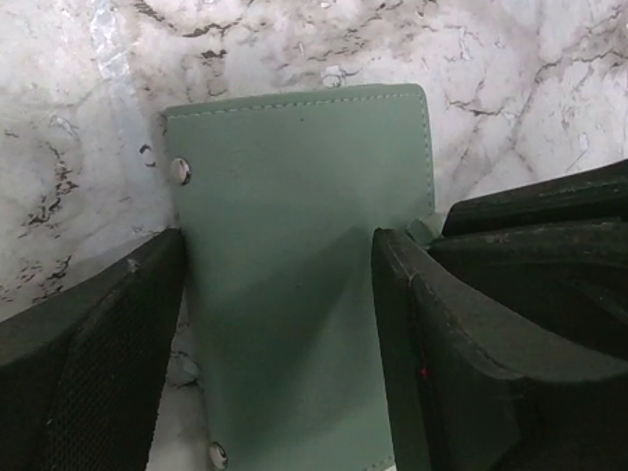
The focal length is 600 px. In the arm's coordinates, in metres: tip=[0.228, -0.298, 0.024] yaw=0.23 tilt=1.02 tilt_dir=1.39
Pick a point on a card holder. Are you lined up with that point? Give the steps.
Card holder: pixel (295, 245)
Spot straight below the gripper: (272, 241)
Offset right in the image ≈ 0.007 m
Offset up in the image ≈ -0.002 m
Image right, in the arm's axes = (cos(yaw), sin(yaw)) = (cos(0.23), sin(0.23)) = (0.974, 0.228)
Image up, in the arm's axes = (-sin(yaw), cos(yaw)) = (-0.228, 0.974)
Move = offset right × image right + offset up × image up = 0.007 × (0.974, 0.228) + (-0.002) × (-0.228, 0.974) = (0.007, 0.000) m
Goal = tip + move = (0.228, -0.298) + (0.007, 0.000) = (0.235, -0.298) m
Length of the move = √(0.007² + 0.000²) = 0.007 m
Lined up (within 0.02 m)? 0.007 < 0.02, so yes
